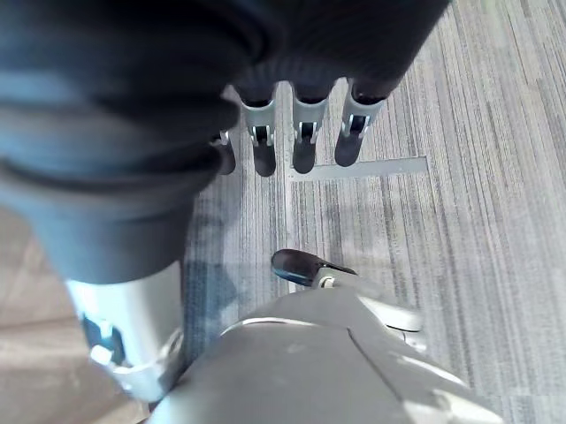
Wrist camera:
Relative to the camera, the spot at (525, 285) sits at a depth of 52 cm.
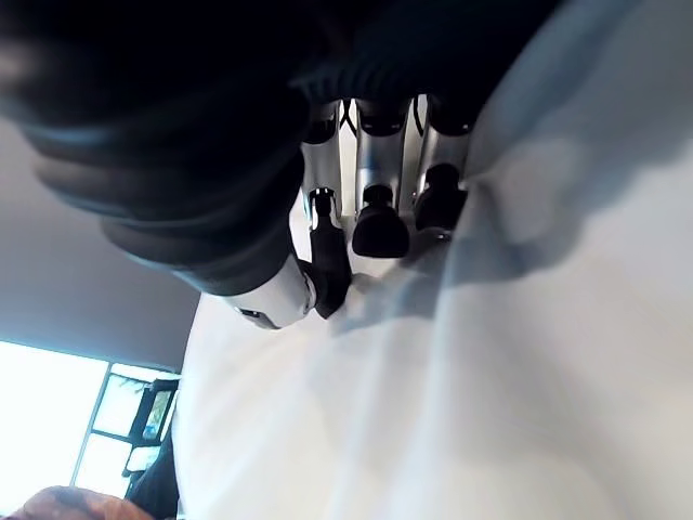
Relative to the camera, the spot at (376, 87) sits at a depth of 8 cm.
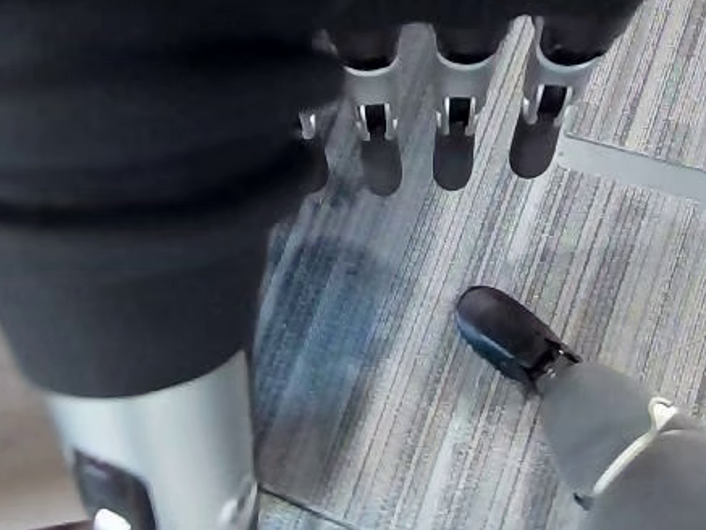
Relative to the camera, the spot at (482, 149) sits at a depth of 56 cm.
